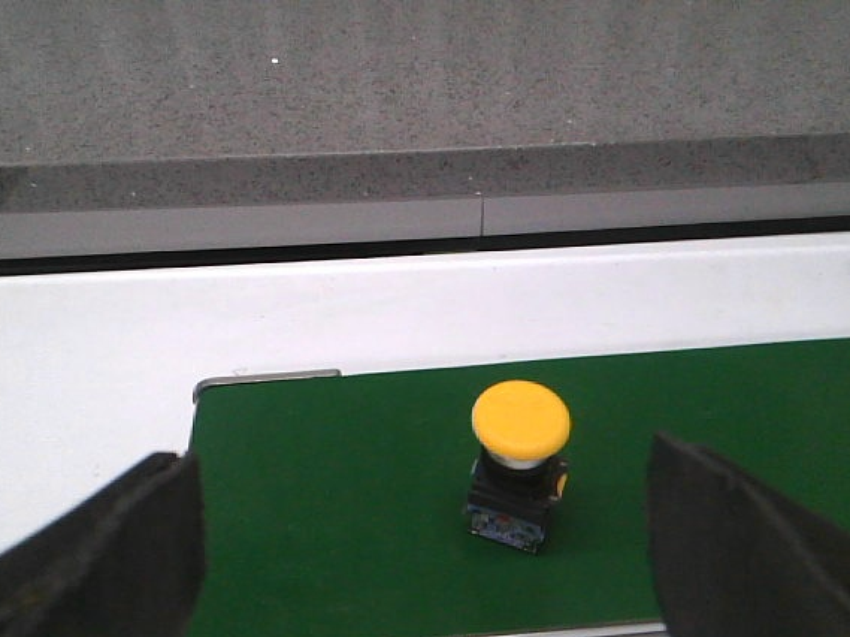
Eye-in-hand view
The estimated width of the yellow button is 0.038 metres.
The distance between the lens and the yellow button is 0.286 metres.
